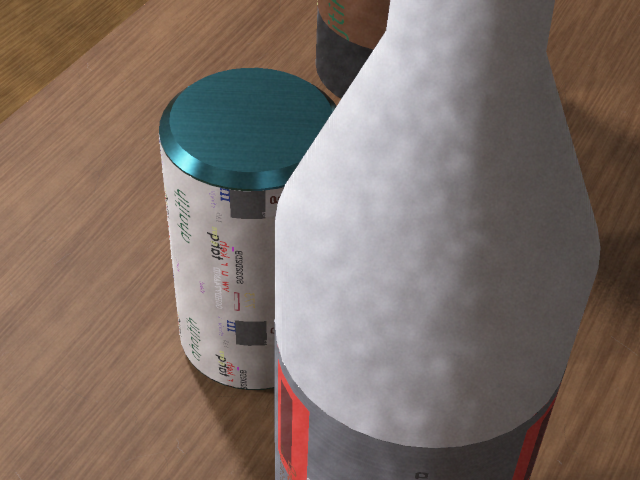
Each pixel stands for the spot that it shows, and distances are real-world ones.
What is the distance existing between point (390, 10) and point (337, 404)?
0.308ft

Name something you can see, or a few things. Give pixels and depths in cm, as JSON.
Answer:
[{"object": "can", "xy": [232, 211], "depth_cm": 36.0}]

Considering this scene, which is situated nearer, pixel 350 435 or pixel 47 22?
pixel 350 435

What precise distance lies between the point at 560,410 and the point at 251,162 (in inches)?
6.95

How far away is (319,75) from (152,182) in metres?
0.122

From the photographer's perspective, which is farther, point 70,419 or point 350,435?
point 70,419

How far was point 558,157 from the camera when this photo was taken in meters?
0.215

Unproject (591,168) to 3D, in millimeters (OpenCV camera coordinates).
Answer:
(140, -37, 542)

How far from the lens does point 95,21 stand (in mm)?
2238

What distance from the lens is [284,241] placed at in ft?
0.778

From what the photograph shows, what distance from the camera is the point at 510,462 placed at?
263 mm

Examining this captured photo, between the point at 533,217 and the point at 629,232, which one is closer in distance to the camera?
the point at 533,217

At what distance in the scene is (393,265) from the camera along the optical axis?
0.215 m

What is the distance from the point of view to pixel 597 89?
589mm

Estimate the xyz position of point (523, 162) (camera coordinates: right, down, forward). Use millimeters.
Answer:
(40, -15, 207)

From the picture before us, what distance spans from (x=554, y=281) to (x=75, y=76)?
1.370ft

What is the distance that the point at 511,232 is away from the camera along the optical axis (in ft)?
0.694

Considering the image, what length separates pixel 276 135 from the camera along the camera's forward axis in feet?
1.198
